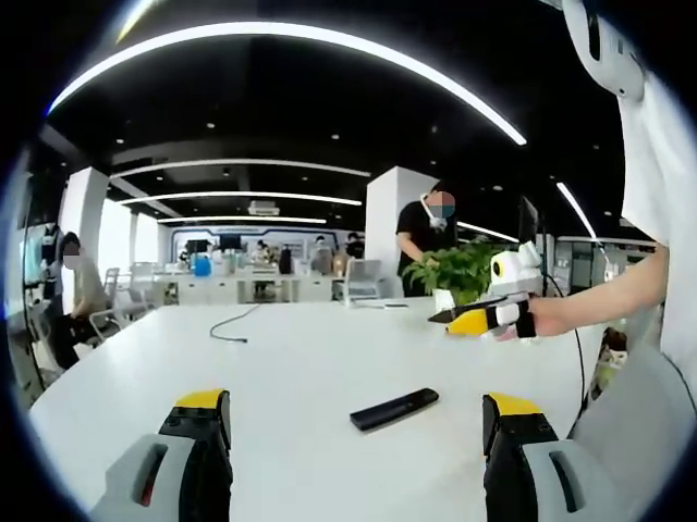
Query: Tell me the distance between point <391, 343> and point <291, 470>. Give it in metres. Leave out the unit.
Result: 0.473
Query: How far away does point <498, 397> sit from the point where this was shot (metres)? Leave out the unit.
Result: 0.093
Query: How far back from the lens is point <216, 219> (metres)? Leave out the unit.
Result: 4.438
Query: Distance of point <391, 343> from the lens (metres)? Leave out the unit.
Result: 0.624
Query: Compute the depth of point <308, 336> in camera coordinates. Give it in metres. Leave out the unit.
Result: 0.650
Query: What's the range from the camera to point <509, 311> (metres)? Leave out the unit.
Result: 0.231
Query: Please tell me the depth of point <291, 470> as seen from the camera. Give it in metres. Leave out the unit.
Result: 0.181
